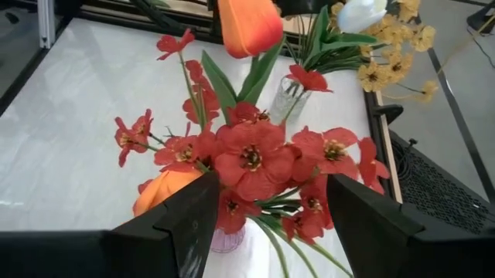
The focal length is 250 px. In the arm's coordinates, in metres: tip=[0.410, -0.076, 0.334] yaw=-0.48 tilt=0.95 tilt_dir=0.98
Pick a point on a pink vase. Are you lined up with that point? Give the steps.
Pink vase: pixel (226, 242)
Going straight down, the gripper lands at: (268, 193)
Offset right in the image ≈ 0.000 m
Offset up in the image ≈ 0.034 m (measured parallel to the ground, though from here the point appears below the landing spot)
Image right, in the arm's axes = (cos(yaw), sin(yaw)) = (cos(-0.48), sin(-0.48)) = (0.887, -0.462)
Image up, in the arm's axes = (-sin(yaw), cos(yaw)) = (0.462, 0.887)
Move = offset right * image right + offset up * image up = 0.000 * (0.887, -0.462) + 0.034 * (0.462, 0.887) = (0.016, 0.030) m
Target = tip + move = (0.410, -0.076) + (0.016, 0.030) = (0.426, -0.046) m
Distance to move = sqrt(0.016^2 + 0.030^2) = 0.034 m
Lined up (within 0.02 m)? 0.034 >= 0.02, so no
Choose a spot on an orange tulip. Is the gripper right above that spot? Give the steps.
Orange tulip: pixel (250, 18)
Going straight down, the gripper lands at: (268, 193)
Offset right in the image ≈ -0.014 m
Offset up in the image ≈ 0.086 m
Image right, in the arm's axes = (cos(yaw), sin(yaw)) = (cos(-0.48), sin(-0.48)) = (0.887, -0.462)
Image up, in the arm's axes = (-sin(yaw), cos(yaw)) = (0.462, 0.887)
Move = offset right * image right + offset up * image up = -0.014 * (0.887, -0.462) + 0.086 * (0.462, 0.887) = (0.027, 0.083) m
Target = tip + move = (0.410, -0.076) + (0.027, 0.083) = (0.437, 0.007) m
Distance to move = sqrt(0.027^2 + 0.083^2) = 0.087 m
Lined up (within 0.02 m)? 0.087 >= 0.02, so no
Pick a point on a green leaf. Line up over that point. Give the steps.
Green leaf: pixel (224, 89)
Going straight down, the gripper lands at: (268, 193)
Offset right in the image ≈ -0.025 m
Offset up in the image ≈ 0.081 m
Image right, in the arm's axes = (cos(yaw), sin(yaw)) = (cos(-0.48), sin(-0.48)) = (0.887, -0.462)
Image up, in the arm's axes = (-sin(yaw), cos(yaw)) = (0.462, 0.887)
Move = offset right * image right + offset up * image up = -0.025 * (0.887, -0.462) + 0.081 * (0.462, 0.887) = (0.015, 0.083) m
Target = tip + move = (0.410, -0.076) + (0.015, 0.083) = (0.425, 0.007) m
Distance to move = sqrt(0.015^2 + 0.083^2) = 0.084 m
Lined up before moving (within 0.02 m)? 0.084 >= 0.02, so no
